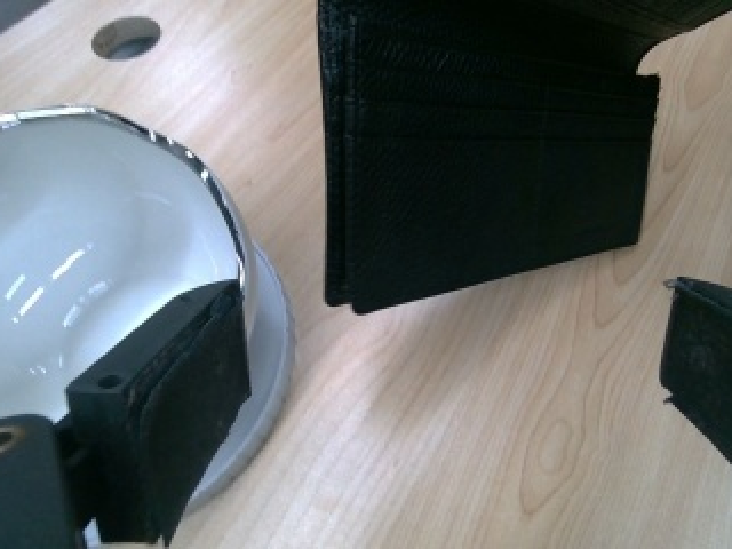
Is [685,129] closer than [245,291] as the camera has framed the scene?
No

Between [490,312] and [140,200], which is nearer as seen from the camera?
[140,200]

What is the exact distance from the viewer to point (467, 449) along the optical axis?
0.22 m

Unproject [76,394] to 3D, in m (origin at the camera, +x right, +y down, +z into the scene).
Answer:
(-0.035, 0.015, 0.063)

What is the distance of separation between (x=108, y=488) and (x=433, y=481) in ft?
0.57

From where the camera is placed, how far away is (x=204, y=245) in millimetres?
238

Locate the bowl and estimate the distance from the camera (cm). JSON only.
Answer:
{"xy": [65, 264], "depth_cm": 23.1}

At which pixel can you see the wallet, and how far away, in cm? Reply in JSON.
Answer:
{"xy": [488, 147], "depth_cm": 17.2}

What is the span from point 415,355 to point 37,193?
176 mm

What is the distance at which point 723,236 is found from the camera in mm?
260

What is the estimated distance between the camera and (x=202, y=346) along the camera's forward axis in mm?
80

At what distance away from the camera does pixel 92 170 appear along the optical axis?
21.2 cm

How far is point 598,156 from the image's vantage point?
217 mm

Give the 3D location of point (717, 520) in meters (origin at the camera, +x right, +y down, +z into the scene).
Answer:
(0.148, 0.104, 0.198)

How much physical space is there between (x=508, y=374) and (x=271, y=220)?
155 mm

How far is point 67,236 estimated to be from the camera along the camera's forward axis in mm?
226

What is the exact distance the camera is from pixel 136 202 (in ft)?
0.75

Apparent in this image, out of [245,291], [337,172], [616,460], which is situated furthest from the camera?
[616,460]

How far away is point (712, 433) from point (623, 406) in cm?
16.0
